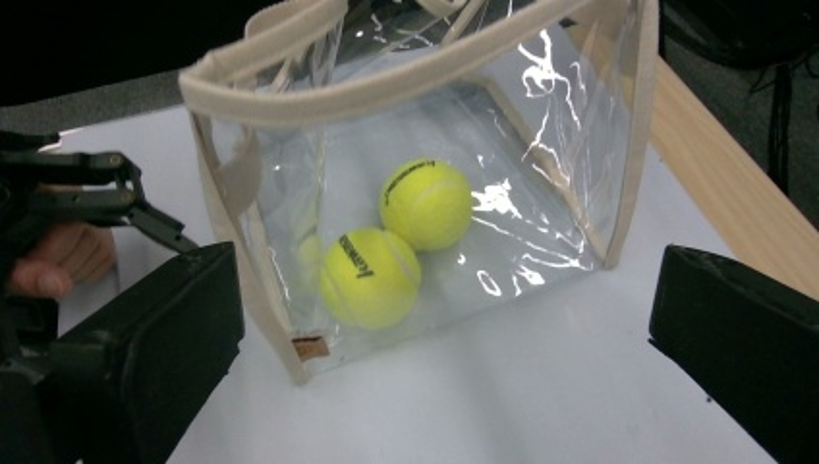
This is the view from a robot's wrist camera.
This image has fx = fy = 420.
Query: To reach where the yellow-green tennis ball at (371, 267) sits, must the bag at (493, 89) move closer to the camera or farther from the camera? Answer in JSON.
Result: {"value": "closer"}
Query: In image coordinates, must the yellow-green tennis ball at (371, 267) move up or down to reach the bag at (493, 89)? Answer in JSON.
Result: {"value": "up"}
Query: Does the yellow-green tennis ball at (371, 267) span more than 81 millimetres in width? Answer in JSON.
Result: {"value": false}
